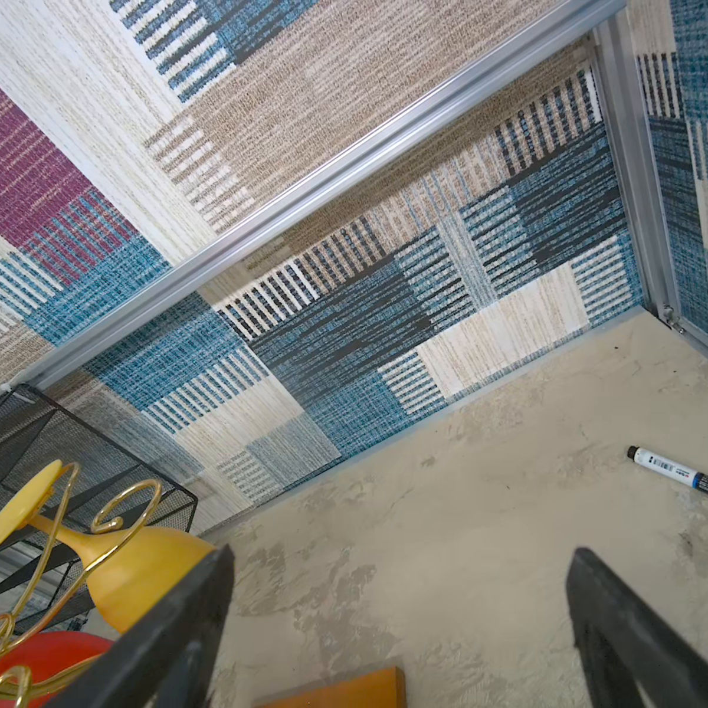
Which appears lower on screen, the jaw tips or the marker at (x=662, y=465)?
The jaw tips
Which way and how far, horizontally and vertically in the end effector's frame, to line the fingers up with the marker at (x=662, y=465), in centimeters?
27.2 cm to the right and 19.4 cm down
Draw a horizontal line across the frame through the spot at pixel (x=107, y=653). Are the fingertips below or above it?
Above
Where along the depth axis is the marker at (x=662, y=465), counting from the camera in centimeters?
Roughly 40.5 cm
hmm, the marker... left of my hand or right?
Right
